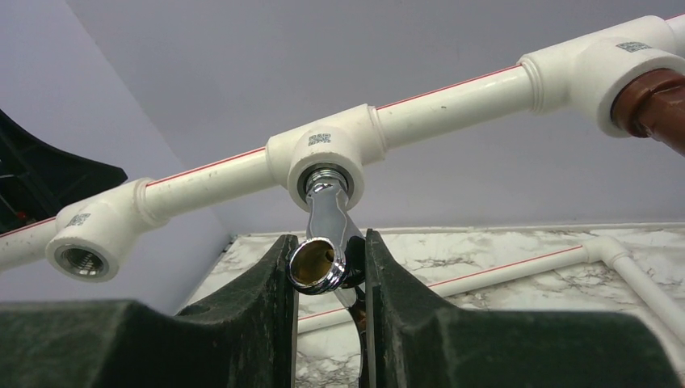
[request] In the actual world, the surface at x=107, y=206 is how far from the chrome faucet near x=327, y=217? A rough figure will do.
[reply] 15cm
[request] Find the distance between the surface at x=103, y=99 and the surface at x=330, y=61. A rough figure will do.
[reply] 48cm
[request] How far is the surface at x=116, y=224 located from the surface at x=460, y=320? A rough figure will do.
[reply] 22cm
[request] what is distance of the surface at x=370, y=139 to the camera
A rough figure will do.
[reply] 18cm
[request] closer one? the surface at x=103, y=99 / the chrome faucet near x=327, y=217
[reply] the chrome faucet near x=327, y=217
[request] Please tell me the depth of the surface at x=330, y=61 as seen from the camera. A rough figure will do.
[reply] 55cm
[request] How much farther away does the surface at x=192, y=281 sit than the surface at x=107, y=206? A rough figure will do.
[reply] 64cm
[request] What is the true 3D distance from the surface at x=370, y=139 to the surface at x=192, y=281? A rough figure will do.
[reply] 80cm
